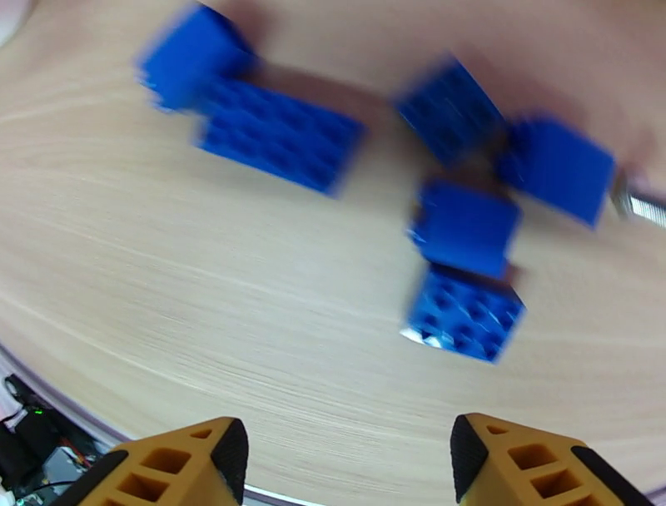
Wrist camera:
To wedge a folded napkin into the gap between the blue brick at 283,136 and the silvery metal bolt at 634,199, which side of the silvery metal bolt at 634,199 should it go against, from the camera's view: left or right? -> left
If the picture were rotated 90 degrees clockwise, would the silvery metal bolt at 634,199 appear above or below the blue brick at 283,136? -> below
